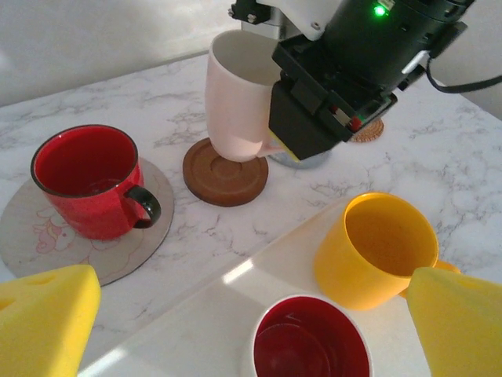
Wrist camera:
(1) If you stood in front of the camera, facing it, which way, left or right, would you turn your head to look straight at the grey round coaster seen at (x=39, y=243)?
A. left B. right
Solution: B
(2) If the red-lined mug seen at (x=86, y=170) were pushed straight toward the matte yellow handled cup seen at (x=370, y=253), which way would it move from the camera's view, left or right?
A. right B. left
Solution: A
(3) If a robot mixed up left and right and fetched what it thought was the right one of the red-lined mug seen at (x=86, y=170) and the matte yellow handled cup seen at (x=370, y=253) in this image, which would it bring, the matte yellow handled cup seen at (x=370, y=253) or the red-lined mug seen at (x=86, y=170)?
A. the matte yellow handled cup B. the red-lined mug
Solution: B
